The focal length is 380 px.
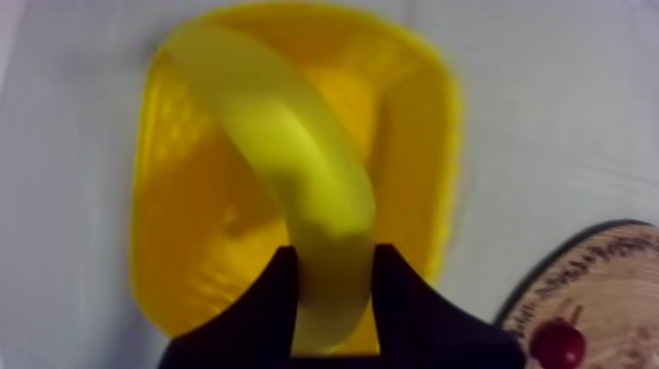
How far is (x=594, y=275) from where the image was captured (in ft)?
1.004

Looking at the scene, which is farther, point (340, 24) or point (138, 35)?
point (138, 35)

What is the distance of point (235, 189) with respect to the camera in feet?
1.012

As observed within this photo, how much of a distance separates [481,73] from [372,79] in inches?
4.27

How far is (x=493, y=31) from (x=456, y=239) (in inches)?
7.91

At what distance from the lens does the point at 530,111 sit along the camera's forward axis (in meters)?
0.318

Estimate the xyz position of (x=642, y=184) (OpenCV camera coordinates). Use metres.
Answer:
(0.345, -0.002, 0.312)

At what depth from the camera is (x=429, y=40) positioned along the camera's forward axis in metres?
0.321

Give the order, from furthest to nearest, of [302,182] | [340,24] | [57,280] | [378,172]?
[57,280]
[378,172]
[340,24]
[302,182]

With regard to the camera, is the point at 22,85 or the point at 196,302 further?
the point at 22,85

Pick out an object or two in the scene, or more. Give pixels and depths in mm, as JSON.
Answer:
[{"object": "yellow banana", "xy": [293, 167], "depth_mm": 112}, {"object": "red fruit", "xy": [559, 342], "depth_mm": 284}]

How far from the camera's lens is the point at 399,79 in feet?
0.880

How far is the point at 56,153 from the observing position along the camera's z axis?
0.336m

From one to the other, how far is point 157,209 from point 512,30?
34.9cm

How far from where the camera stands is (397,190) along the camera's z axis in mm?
281

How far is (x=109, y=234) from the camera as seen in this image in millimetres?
336

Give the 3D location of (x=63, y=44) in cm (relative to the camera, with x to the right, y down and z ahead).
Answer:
(-30.2, -16.2, 33.0)

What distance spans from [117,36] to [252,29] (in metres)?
0.192
